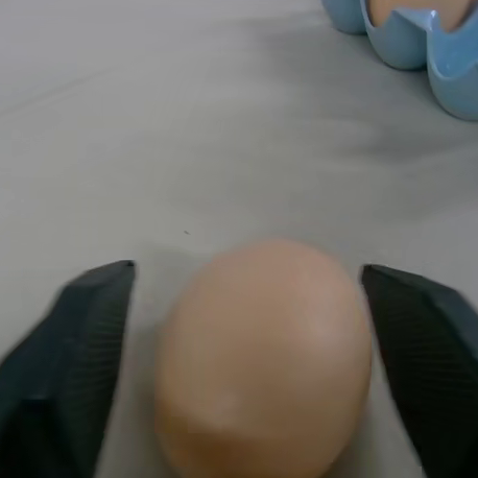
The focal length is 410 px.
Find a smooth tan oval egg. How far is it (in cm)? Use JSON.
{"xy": [264, 364], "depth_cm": 7.2}
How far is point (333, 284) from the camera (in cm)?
8.6
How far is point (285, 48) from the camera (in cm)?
22.2
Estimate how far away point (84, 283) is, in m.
0.082
